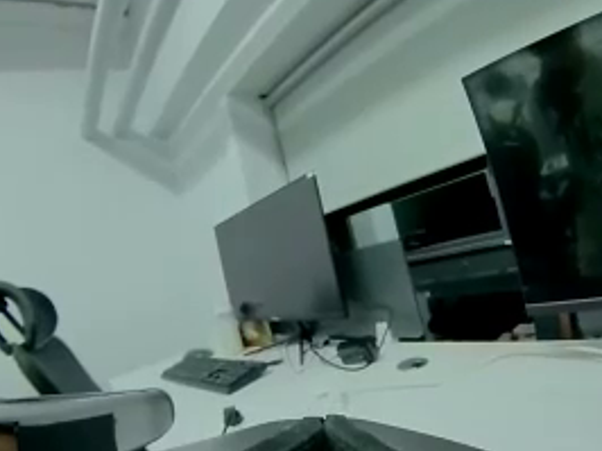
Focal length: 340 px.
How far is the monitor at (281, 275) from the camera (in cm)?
96.4
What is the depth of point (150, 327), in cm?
173.0
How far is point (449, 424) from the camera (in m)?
0.415
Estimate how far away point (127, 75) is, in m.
1.327
